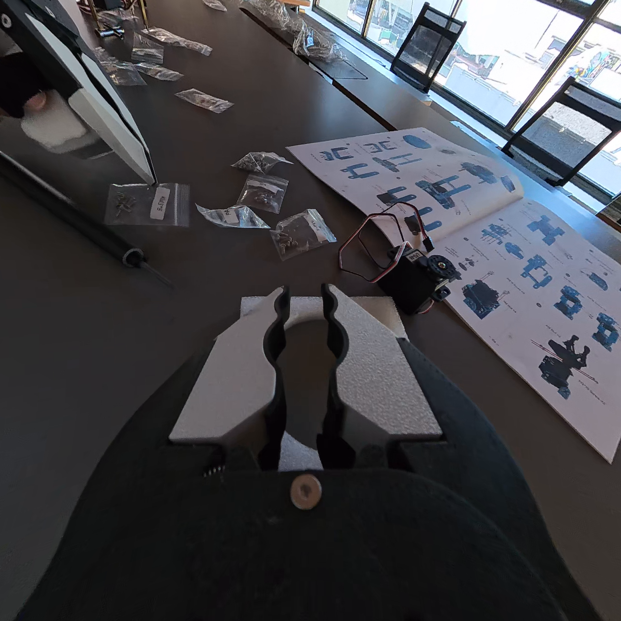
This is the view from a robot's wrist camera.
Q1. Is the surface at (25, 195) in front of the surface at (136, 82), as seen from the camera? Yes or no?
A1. Yes.

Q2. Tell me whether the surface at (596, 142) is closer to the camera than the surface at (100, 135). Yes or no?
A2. No.

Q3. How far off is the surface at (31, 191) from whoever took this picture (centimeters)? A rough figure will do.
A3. ~19 centimetres.

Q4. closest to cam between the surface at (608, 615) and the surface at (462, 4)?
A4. The surface at (608, 615).

